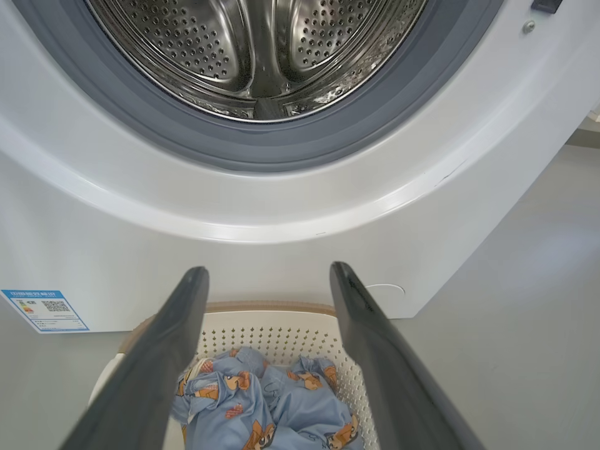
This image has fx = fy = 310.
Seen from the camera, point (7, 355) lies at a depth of 375 mm.
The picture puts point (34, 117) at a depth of 197 mm.
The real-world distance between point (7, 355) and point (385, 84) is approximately 558 mm.
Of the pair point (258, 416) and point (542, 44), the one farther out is point (258, 416).
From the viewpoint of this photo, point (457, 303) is 584 mm away.
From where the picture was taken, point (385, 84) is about 251 mm away.
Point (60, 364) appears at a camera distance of 383 mm.
